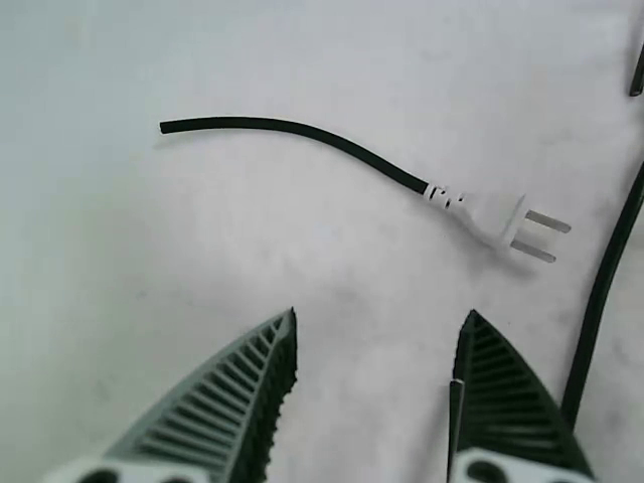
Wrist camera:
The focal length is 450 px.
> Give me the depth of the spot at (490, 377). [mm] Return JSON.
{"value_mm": 99}
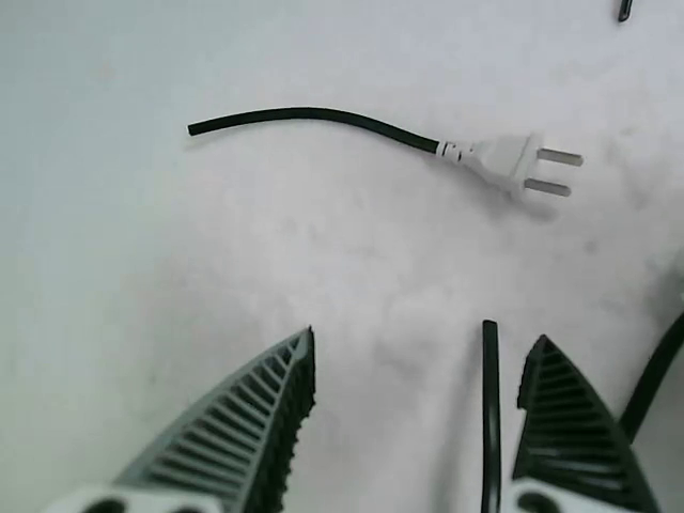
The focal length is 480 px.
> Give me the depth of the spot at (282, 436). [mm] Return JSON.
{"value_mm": 96}
